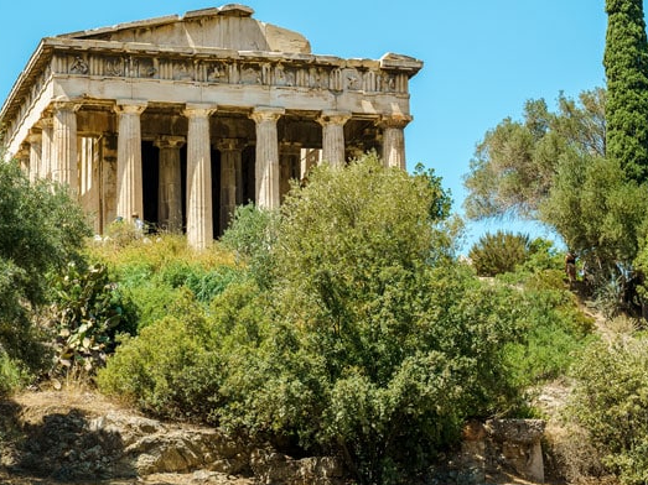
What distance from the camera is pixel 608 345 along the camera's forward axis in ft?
89.9

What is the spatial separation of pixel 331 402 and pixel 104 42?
19.8 metres

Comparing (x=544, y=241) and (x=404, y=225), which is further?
(x=544, y=241)

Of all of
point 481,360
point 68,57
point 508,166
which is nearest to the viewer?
point 481,360

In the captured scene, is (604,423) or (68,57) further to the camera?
(68,57)

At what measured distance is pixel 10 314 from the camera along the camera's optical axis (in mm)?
19762

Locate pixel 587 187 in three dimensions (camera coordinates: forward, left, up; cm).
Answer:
(3815, -717, 149)

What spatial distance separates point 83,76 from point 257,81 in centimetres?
508

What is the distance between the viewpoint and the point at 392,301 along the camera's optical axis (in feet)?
73.3

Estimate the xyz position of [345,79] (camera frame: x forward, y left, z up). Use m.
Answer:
(40.90, -0.61, 4.78)

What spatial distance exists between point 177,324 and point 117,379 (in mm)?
1440

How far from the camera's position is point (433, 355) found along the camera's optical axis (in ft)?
71.0

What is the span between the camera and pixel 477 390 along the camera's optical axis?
2266 cm

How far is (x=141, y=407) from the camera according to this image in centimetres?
2372

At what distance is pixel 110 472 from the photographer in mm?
22138

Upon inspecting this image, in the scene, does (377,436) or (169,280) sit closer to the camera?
(377,436)

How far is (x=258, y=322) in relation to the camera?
77.8 feet

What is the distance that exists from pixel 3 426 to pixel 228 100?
18109 mm

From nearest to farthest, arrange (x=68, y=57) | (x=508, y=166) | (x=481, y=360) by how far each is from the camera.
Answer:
(x=481, y=360)
(x=68, y=57)
(x=508, y=166)

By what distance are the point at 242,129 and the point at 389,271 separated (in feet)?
72.7

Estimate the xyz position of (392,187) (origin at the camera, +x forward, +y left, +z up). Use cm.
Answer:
(2448, -120, 97)

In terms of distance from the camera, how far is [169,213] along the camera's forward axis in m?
43.1

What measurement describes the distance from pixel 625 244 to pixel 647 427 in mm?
13296
